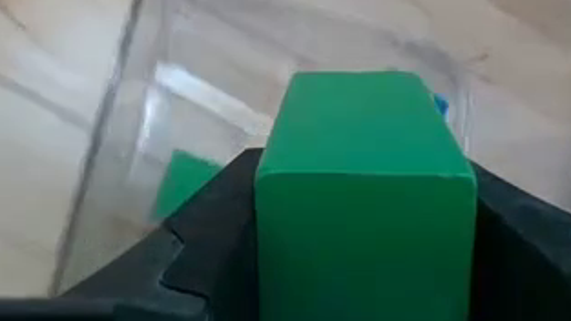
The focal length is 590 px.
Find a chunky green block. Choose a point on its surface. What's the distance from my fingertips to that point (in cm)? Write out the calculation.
Where the fingertips would meet: at (358, 173), depth ≈ 10.9 cm
Chunky green block: at (363, 174), depth ≈ 8.1 cm
Ahead = object depth - fingertip depth = 8.1 - 10.9 = -2.8 cm
Right of the fingertips ≈ -0.2 cm
Down from the fingertips ≈ -0.5 cm
Distance = sqrt(ahead^2 + right^2 + down^2) = sqrt((-2.8)^2 + (-0.2)^2 + (-0.5)^2) = 2.9 cm
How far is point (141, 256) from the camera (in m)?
0.07
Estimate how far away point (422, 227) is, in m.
0.08
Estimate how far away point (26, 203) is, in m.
0.22
